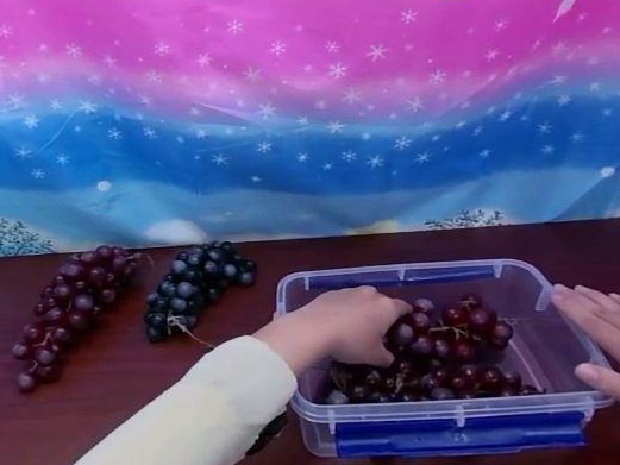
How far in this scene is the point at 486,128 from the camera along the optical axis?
0.651 m

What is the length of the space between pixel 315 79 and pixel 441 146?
178 mm

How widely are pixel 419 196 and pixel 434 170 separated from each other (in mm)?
49

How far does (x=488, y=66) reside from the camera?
55.7 cm

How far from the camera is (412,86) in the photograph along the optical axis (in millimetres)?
553

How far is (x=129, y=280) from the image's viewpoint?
650 millimetres

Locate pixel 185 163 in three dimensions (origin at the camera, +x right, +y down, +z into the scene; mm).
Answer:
(-140, -86, 612)

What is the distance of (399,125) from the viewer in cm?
59.3

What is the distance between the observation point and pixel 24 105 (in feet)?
1.803

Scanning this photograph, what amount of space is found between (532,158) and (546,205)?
88 mm

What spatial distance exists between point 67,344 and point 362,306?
1.008 ft

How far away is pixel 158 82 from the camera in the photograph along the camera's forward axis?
1.746 feet

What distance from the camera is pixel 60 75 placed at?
0.558m

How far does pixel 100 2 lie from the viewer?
0.476m

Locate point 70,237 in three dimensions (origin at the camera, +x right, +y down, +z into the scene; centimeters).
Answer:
(-30.8, 0.9, 69.6)

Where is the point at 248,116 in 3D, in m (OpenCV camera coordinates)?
(-0.064, -0.135, 0.571)

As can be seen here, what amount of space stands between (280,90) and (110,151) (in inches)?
9.12

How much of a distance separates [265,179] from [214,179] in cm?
5.9
